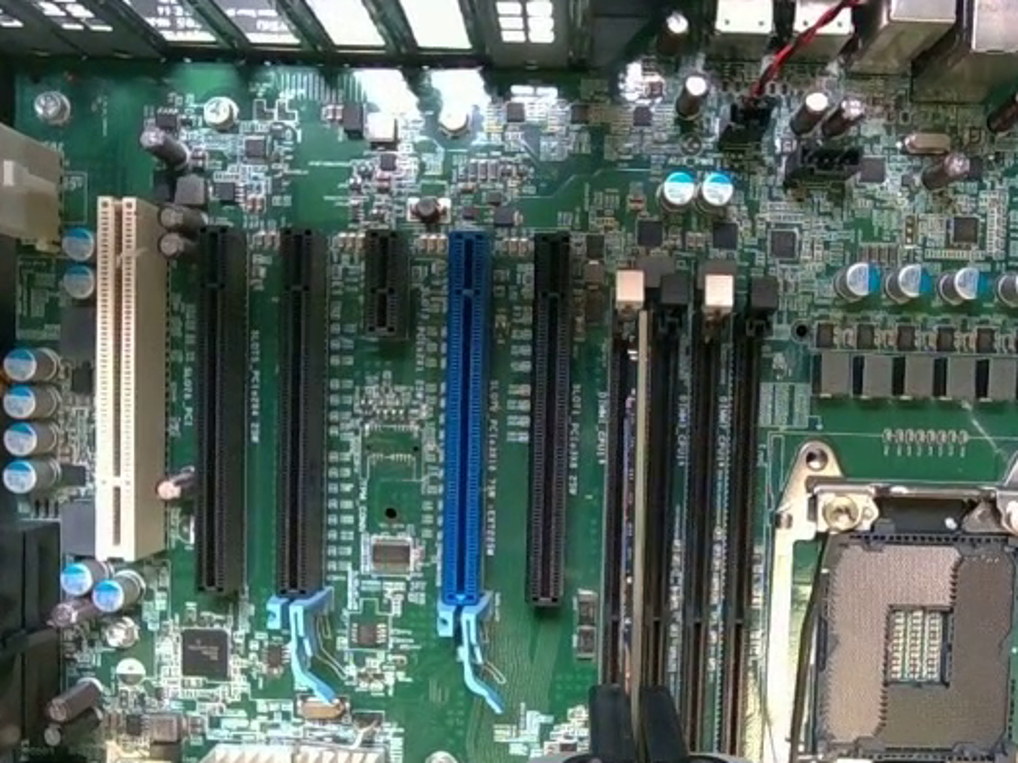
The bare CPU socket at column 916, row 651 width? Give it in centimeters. I'd estimate 4.8 cm.
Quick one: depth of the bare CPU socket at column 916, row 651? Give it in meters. Around 0.195 m.
